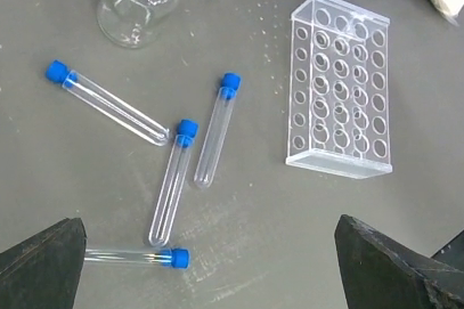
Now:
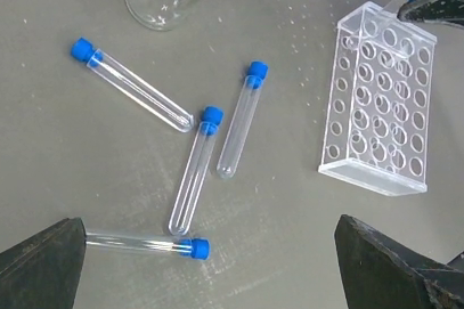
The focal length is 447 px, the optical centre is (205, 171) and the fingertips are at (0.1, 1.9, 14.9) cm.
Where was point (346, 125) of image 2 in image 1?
[307, 116]
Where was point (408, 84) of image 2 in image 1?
[365, 68]
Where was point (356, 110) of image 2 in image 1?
[315, 99]
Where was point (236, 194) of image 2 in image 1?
[214, 203]
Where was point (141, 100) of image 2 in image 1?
[117, 117]
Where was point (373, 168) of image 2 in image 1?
[337, 155]
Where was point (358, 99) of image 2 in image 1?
[316, 89]
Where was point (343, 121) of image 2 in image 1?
[305, 111]
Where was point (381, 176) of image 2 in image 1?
[346, 162]
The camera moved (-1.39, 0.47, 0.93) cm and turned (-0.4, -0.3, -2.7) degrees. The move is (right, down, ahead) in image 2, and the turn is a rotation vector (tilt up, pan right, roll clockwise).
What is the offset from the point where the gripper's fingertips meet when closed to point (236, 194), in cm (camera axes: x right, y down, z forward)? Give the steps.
In image 1: (214, 203)
Lens distortion: small
Without the rotation = (214, 203) rotated by (0.4, 0.3, 2.7) degrees = (215, 200)
Parallax in x = 215 - 236 = -21 px
Pixels from centre = 215 - 205 = 10 px
Depth = (focal length × move right - pixels from centre × move ahead) / parallax = (447 × (-1.39) - 10 × 0.93) / (-21) = (-621.33 - 9.3) / (-21) = -630.63 / (-21) = 30.0 cm
Right of the camera = (x - centre x) × depth / focal length = (236 - 205) × 30.0 / 447 = 2.1 cm
Down from the camera = (y - centre y) × depth / focal length = (194 - 171) × 30.0 / 447 = 1.5 cm
Offset = (right, down, depth) - fingertips = (2.1, 1.5, 30.0) - (0.1, 1.9, 14.9) = (2.0, -0.4, 15.1) cm
Between the fingers? no
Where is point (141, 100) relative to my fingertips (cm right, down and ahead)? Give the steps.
In image 1: (117, 117)
Lens distortion: small
Without the rotation = (117, 117) rotated by (0.4, 0.3, 2.7) degrees = (122, 110)
Parallax in x = 122 - 141 = -19 px
Pixels from centre = 122 - 205 = -83 px
Depth = (focal length × move right - pixels from centre × move ahead) / parallax = (447 × (-1.39) - (-83) × 0.93) / (-19) = (-621.33 - (-77.19)) / (-19) = -544.14 / (-19) = 28.6 cm
Right of the camera = (x - centre x) × depth / focal length = (141 - 205) × 28.6 / 447 = -4.1 cm
Down from the camera = (y - centre y) × depth / focal length = (100 - 171) × 28.6 / 447 = -4.5 cm
Offset = (right, down, depth) - fingertips = (-4.1, -4.5, 28.6) - (0.1, 1.9, 14.9) = (-4.2, -6.4, 13.7) cm
Between the fingers? no
